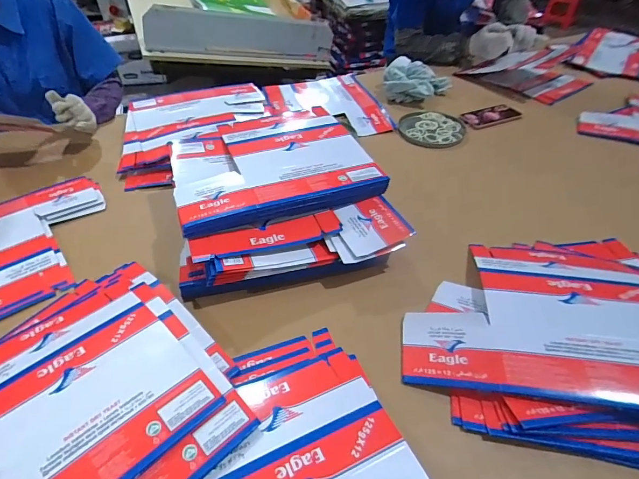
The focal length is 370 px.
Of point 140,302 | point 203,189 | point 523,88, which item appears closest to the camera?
point 140,302

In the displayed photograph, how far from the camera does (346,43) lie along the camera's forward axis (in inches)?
91.89

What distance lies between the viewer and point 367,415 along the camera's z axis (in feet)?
1.45

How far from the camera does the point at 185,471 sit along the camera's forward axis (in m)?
0.37

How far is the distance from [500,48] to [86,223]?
1.27 meters

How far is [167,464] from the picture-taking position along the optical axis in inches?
14.64

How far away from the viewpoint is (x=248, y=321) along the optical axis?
551 millimetres

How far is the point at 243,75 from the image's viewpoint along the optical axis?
2404mm

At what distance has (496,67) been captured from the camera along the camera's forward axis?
4.028ft

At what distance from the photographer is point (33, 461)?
34.5cm

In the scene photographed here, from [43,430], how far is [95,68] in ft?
3.15

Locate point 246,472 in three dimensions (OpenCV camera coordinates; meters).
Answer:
(-0.080, 0.251, 0.390)

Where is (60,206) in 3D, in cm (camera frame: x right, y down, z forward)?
(-51.3, -6.6, 68.8)

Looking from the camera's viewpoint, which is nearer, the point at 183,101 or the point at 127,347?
the point at 127,347

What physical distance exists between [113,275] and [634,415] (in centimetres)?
71.9

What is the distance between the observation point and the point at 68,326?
48.4cm

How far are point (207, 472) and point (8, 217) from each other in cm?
62.6

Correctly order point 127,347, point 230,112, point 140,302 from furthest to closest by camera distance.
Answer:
point 230,112
point 140,302
point 127,347

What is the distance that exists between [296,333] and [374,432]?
0.17m

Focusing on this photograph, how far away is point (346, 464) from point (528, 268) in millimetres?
414

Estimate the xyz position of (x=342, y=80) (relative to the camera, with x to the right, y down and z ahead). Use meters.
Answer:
(0.064, -0.479, 1.114)

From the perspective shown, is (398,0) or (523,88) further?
(398,0)

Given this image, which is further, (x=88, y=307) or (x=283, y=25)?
(x=283, y=25)
